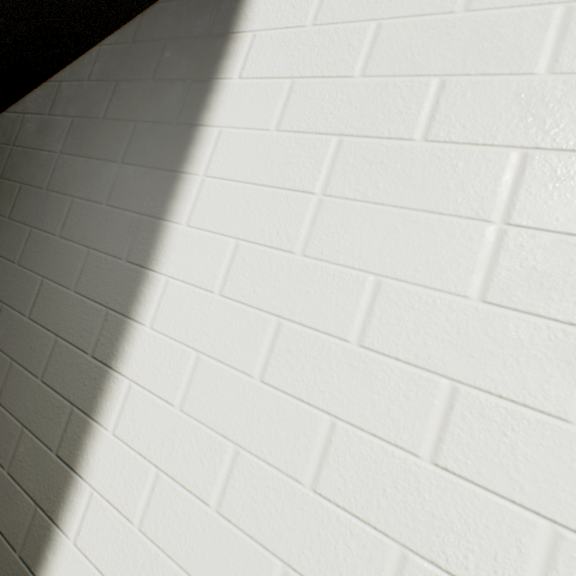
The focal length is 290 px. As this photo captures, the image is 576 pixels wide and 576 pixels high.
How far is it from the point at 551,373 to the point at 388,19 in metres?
0.92

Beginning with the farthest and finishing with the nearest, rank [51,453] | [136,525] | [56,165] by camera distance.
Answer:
[56,165], [51,453], [136,525]

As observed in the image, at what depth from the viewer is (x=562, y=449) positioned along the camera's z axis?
1.64ft

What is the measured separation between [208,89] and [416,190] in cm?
77

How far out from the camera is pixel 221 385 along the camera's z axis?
0.76 m

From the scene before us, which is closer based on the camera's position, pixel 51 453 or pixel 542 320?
pixel 542 320

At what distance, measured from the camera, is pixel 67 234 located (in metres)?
1.11

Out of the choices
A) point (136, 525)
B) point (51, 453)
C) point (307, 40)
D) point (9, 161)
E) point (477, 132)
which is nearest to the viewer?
point (477, 132)

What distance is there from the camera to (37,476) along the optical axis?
3.13 feet

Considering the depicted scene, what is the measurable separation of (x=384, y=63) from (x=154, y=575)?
4.74 feet

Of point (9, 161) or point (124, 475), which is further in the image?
point (9, 161)

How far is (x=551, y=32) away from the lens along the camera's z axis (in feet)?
2.01

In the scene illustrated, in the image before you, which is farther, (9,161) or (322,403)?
(9,161)

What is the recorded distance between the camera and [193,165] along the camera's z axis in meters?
0.93

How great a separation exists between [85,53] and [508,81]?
163 cm

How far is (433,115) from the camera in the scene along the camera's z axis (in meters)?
0.67

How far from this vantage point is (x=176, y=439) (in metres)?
0.78

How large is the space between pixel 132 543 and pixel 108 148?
1298 mm

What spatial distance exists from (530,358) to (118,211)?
4.03 ft

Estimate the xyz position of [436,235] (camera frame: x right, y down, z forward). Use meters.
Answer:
(0.32, -0.12, 0.63)

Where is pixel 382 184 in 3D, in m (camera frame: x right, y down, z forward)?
(0.23, -0.25, 0.69)

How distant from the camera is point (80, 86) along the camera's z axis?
4.10 feet

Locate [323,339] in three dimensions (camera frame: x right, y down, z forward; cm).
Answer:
(8, 12, 68)
